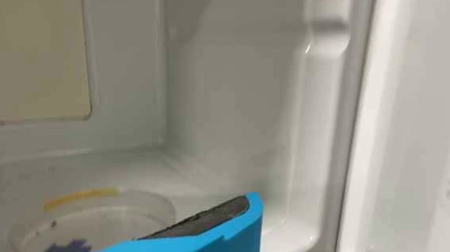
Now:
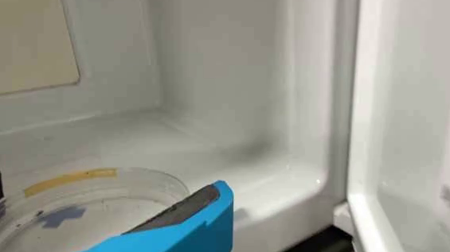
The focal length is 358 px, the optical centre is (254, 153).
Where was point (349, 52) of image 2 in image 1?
[348, 127]
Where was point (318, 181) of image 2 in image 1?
[312, 238]
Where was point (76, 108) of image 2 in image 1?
[82, 141]
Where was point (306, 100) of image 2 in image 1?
[306, 162]
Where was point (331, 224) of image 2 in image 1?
out of view
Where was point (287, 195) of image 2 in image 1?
[281, 248]
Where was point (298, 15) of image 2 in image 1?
[306, 89]
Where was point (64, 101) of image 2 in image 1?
[72, 133]
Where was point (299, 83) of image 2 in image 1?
[302, 146]
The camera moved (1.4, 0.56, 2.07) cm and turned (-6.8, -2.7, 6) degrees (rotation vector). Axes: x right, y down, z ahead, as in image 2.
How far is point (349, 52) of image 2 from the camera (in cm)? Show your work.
Match in image 1: (348, 127)
Lens distortion: small
Corrected for the turn = (348, 127) rotated by (6.8, 2.7, -6) degrees = (362, 72)
Shift in y = 72 − 52 = 20 px
Pixels from centre = 72 − 153 = -81 px
Depth = (focal length × move down − pixels from centre × move ahead) / shift = (358 × 0.56 − (-81) × 2.07) / 20 = (200.48 − (-167.67)) / 20 = 368.15 / 20 = 18.4 cm
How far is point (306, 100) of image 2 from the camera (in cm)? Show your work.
Match in image 1: (306, 162)
Lens distortion: small
Corrected for the turn = (306, 162) rotated by (6.8, 2.7, -6) degrees = (322, 113)
Shift in x = 322 − 306 = 16 px
Pixels from centre = 322 − 254 = 68 px
Depth = (focal length × move right − pixels from centre × move ahead) / shift = (358 × 1.4 − 68 × 2.07) / 16 = (501.2 − 140.76) / 16 = 360.44 / 16 = 22.5 cm
